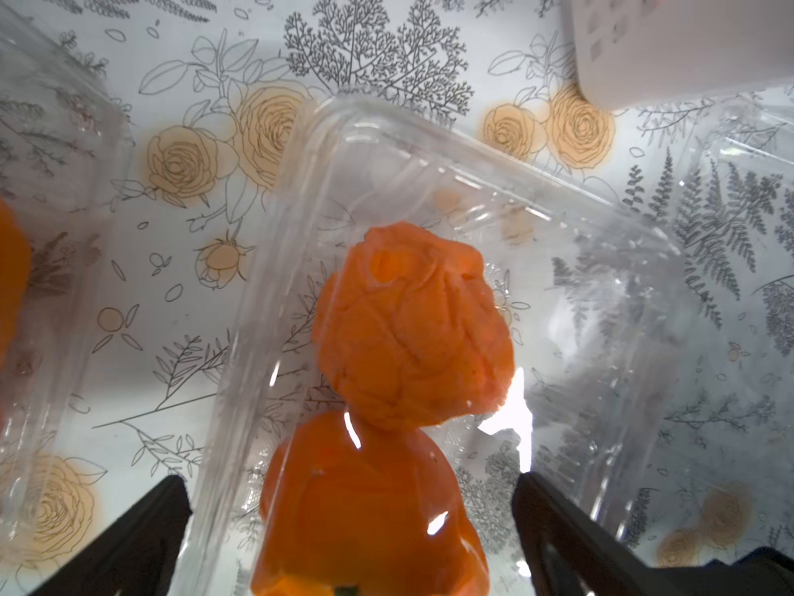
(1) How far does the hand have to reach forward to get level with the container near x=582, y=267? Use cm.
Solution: 9.8 centimeters
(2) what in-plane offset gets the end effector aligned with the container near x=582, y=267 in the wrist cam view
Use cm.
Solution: 12.1 centimeters right; 2.3 centimeters up
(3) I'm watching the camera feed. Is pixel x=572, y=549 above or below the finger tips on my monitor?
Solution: below
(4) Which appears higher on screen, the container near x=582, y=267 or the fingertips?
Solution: the container near x=582, y=267
